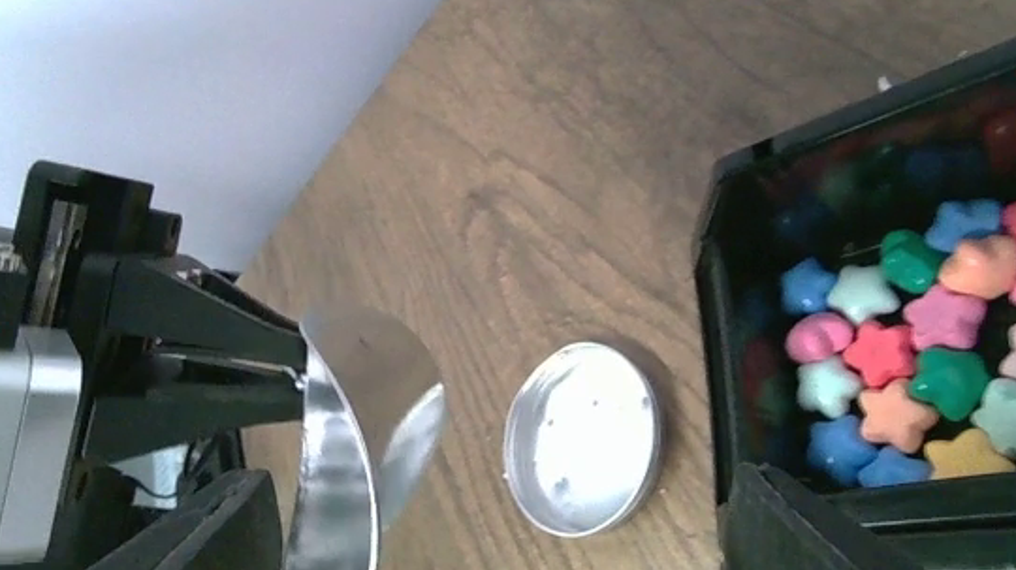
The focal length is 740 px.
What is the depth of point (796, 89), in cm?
33.1
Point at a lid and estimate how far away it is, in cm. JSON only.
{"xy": [586, 437], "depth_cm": 34.2}
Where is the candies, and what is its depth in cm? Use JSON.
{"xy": [949, 343], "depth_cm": 23.5}
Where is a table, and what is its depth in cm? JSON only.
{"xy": [646, 40], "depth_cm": 41.3}
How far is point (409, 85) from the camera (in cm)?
59.5
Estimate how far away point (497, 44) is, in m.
0.52
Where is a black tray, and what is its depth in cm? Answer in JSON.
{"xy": [730, 322], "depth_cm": 26.2}
